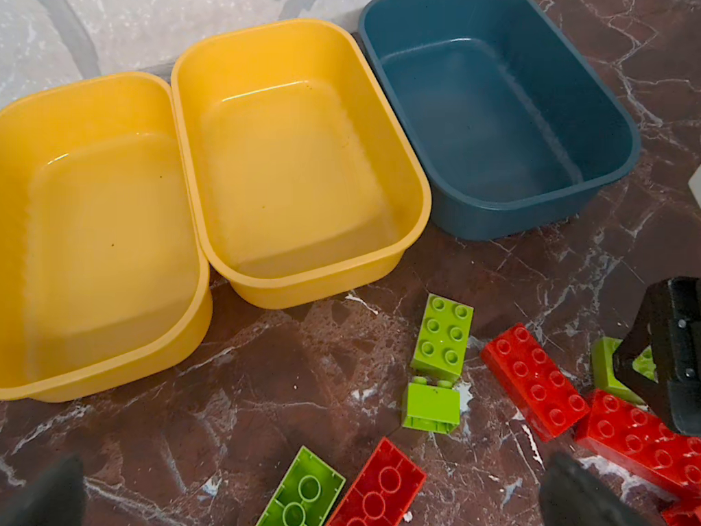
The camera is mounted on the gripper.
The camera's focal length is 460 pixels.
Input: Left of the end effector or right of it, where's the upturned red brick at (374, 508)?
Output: Right
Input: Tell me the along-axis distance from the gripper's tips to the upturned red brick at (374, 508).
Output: 10.9 centimeters
